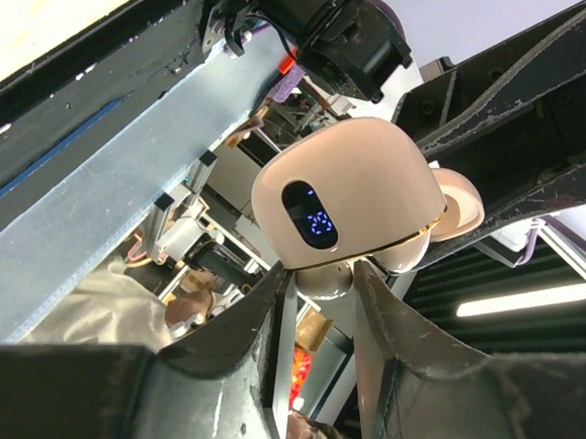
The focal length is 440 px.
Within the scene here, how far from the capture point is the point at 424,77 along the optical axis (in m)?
0.195

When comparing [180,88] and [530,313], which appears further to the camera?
[530,313]

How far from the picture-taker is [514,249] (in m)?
0.487

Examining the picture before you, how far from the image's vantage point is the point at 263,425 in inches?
3.86

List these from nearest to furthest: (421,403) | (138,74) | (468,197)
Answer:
(421,403) → (468,197) → (138,74)

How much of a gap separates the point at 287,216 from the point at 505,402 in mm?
85

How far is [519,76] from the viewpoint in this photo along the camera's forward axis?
0.442ft

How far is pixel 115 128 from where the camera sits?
39.5 centimetres

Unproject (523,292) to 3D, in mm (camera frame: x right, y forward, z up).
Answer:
(1829, 3350, -582)

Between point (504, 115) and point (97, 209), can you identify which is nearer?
point (504, 115)

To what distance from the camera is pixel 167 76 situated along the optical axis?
40.6cm

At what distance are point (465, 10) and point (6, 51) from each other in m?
0.632

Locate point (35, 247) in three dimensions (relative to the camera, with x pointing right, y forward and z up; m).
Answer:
(-0.256, 0.450, -0.028)

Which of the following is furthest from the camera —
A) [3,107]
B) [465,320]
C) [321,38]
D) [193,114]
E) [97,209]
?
[465,320]

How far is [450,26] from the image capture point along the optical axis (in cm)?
67.3

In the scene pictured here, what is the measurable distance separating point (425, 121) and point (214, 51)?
13.38 inches

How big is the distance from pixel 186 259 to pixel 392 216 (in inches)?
41.81

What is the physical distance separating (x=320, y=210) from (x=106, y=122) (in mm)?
316

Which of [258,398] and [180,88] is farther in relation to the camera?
[180,88]

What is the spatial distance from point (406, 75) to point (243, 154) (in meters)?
4.832

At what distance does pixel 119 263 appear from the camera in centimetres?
107.6

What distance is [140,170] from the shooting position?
22.35 inches

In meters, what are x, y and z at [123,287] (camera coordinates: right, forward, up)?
(-0.397, 1.058, -0.161)
